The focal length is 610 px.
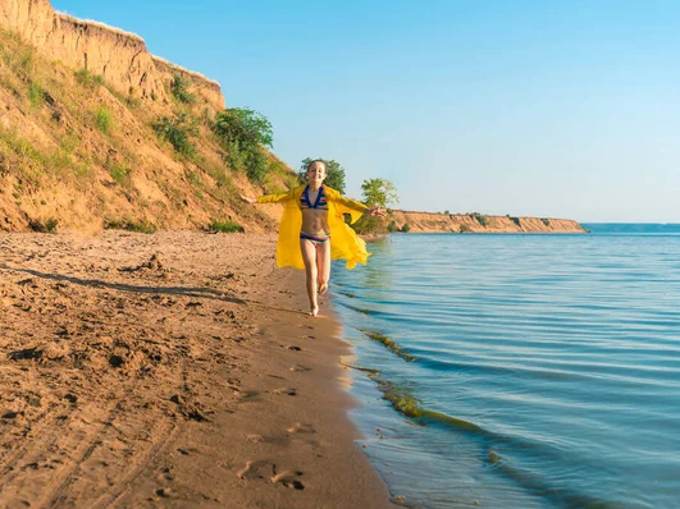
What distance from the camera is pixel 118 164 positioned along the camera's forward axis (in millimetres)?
24140

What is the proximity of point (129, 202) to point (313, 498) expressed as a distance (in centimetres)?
2151

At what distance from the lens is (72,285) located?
309 inches

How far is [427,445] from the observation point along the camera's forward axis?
387cm

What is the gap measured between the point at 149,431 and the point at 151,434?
0.14ft

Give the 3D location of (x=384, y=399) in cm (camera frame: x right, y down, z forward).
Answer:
(36, 117, 490)

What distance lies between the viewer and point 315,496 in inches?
114

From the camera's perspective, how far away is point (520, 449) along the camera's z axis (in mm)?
3824

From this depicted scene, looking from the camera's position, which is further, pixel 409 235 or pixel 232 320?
pixel 409 235

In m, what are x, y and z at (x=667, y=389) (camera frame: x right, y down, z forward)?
(2.85, 1.17, 5.27)

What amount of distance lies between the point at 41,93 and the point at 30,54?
2.95 metres

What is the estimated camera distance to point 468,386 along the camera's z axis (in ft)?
17.6

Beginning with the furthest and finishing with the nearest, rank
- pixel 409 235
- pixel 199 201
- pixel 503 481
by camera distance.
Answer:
1. pixel 409 235
2. pixel 199 201
3. pixel 503 481

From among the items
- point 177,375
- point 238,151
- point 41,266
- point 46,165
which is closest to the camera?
point 177,375

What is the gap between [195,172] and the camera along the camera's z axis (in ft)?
103

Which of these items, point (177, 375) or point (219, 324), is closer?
point (177, 375)

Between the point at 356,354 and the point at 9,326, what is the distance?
333cm

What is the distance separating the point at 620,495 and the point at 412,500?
3.65 feet

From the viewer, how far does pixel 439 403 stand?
4.83m

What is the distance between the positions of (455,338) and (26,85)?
20.3 m

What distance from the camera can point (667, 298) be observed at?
12.0 metres

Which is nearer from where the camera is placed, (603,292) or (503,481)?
(503,481)

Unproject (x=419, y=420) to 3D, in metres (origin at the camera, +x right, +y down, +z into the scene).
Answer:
(0.58, 1.21, 4.42)
